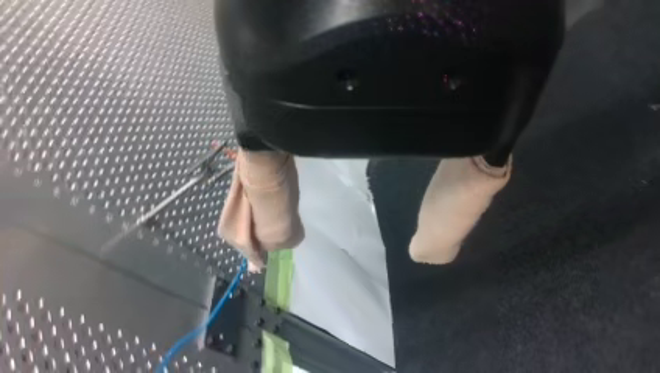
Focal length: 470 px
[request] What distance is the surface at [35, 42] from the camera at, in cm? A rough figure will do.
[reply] 57
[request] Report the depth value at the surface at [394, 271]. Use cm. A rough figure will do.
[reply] 101
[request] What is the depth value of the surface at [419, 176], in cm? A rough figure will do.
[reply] 111
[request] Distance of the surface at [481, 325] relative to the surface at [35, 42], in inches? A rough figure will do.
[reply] 30
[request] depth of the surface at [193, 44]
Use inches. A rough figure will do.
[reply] 33
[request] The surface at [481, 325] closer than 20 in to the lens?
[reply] No.
